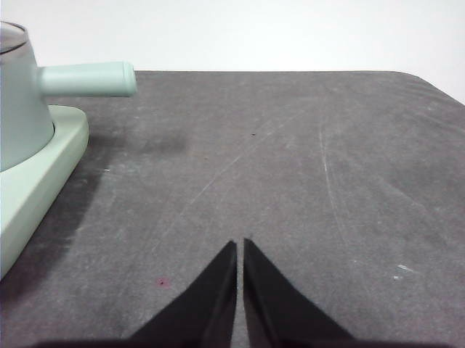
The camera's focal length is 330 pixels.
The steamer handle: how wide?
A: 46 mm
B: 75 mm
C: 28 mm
C: 28 mm
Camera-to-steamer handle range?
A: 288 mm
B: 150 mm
A: 288 mm
